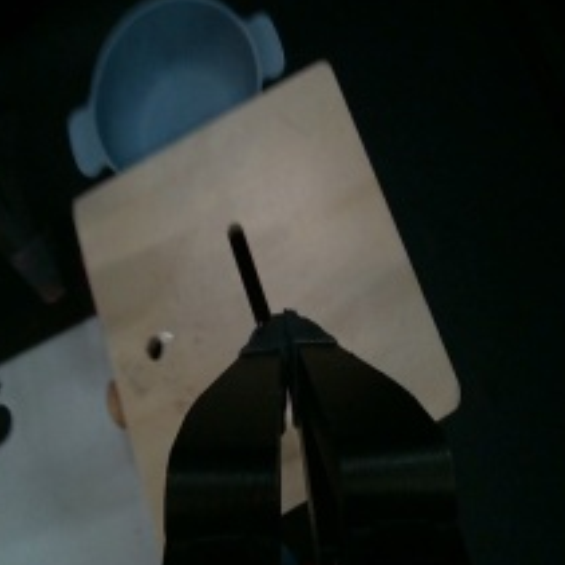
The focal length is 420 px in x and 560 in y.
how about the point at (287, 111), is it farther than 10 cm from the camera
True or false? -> true
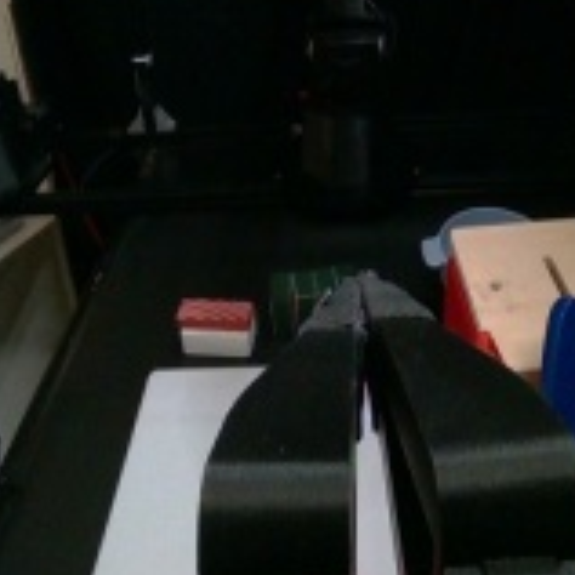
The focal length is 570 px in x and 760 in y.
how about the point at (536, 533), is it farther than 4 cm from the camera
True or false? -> true
